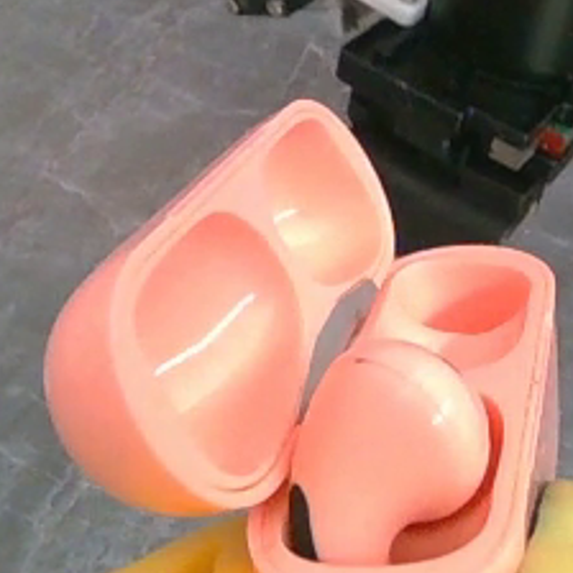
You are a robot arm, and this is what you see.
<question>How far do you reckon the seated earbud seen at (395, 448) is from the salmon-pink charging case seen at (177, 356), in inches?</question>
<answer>0.7</answer>
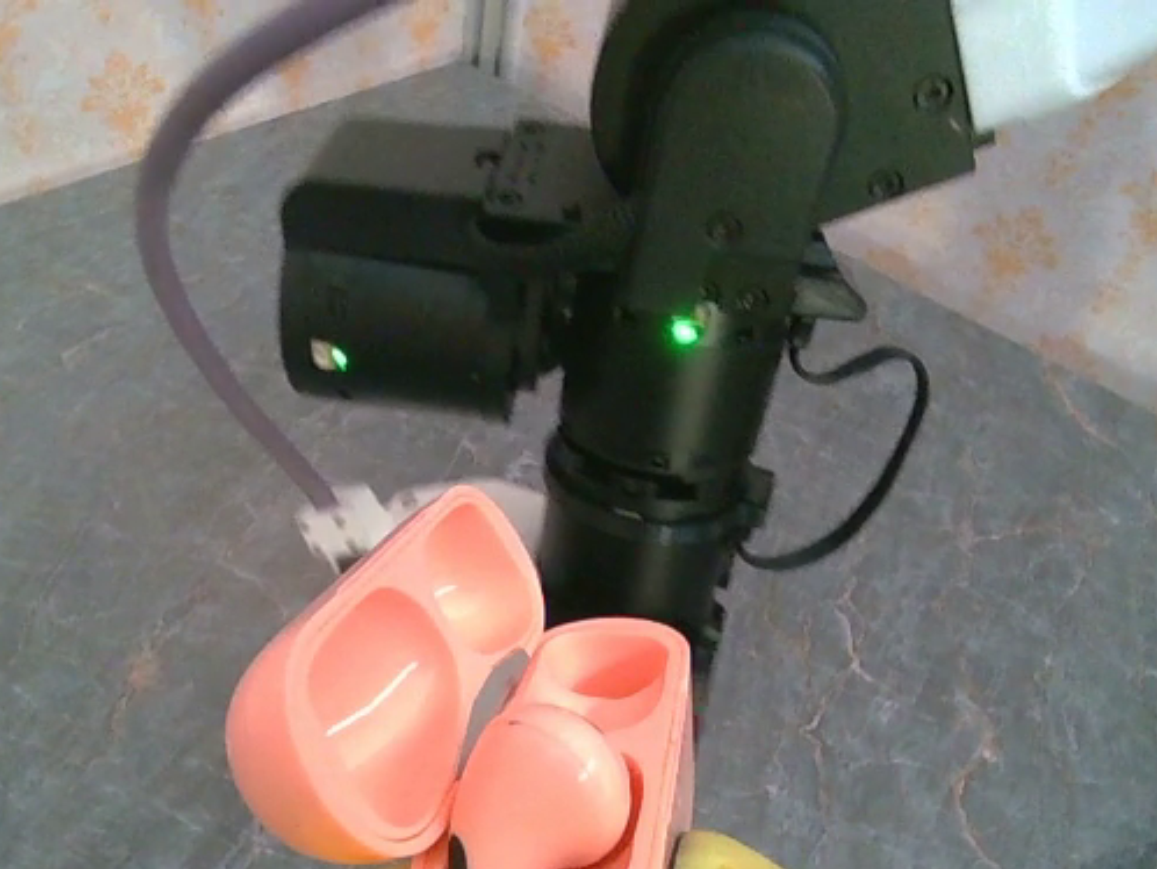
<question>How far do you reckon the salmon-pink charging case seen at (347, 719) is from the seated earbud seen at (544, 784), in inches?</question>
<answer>0.7</answer>
